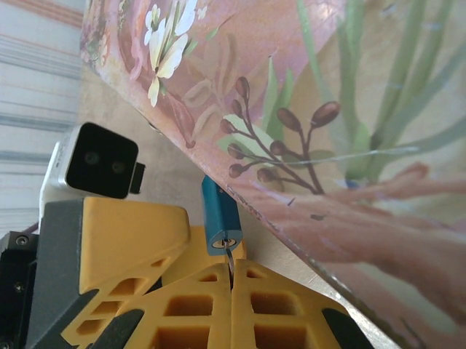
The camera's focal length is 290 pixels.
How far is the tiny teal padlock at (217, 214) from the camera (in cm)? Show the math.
True size ≈ 1.1 cm
Edge pixels: (204, 216), (237, 212)
Apparent size = √((237 − 204)² + (216 − 212)²) = 33 px
Distance from the camera = focal length × true size / apparent size = 290 × 1.1 / 33 = 9.7 cm
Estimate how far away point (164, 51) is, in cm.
8.6
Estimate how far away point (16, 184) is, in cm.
57.5
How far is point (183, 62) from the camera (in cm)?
7.6
